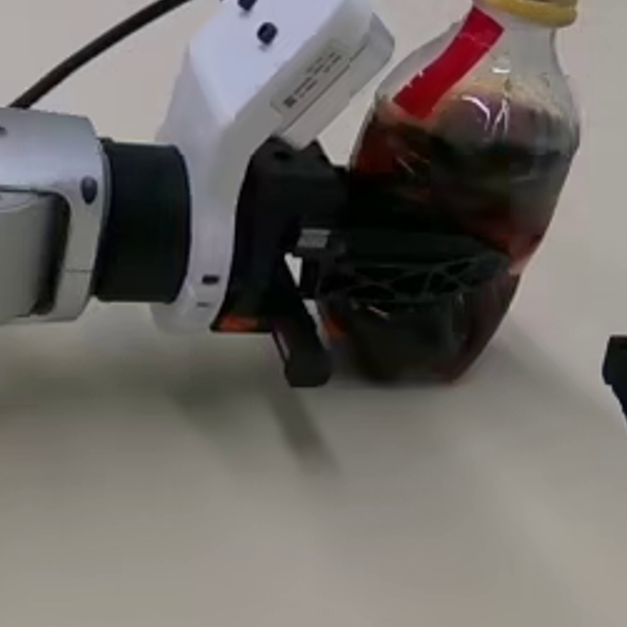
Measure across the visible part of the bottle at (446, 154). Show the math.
Real size ≈ 6.2 cm
Endpoints: (366, 125), (559, 195)
Apparent size = √((559 - 366)² + (195 - 125)²) = 205 px
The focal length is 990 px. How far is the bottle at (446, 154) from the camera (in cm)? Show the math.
Depth = focal length · real size / apparent size = 990 · 6.2 / 205 = 29.9 cm
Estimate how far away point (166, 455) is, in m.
0.291
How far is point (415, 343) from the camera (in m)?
0.320
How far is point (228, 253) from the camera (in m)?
0.276
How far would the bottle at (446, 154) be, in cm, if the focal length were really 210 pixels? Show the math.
Depth = focal length · real size / apparent size = 210 · 6.2 / 205 = 6.4 cm
